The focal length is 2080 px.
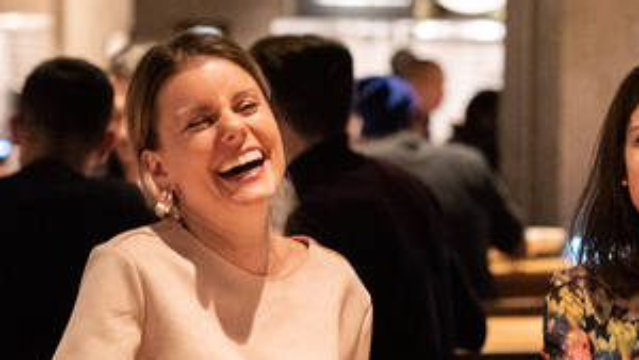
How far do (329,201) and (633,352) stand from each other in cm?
170

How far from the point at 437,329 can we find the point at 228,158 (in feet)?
6.69

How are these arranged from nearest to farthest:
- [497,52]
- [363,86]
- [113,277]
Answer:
[113,277] < [363,86] < [497,52]

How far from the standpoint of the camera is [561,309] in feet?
11.1

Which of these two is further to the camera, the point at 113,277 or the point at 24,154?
the point at 24,154

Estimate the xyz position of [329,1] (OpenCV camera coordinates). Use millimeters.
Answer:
(71, -1307, 15218)

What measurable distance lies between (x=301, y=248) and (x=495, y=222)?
4.94 meters

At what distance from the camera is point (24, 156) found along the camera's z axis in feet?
16.2

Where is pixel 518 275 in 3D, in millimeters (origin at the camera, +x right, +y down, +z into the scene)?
(732, 353, 7615)

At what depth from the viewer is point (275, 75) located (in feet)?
16.7

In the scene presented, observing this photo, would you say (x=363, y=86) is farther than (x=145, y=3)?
No

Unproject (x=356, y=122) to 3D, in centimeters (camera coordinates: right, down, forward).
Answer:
(17, -26, 938)

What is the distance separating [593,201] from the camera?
353 cm

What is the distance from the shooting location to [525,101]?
28.2 feet

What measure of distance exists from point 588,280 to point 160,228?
31.5 inches

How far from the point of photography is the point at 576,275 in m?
3.43

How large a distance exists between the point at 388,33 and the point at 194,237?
1431cm

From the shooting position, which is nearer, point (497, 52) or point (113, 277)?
point (113, 277)

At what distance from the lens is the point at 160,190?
120 inches

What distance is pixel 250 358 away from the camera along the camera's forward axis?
294cm

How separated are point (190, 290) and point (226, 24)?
34.5ft

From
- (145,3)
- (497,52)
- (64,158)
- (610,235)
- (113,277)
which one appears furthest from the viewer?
(497,52)

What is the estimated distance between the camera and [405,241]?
493cm
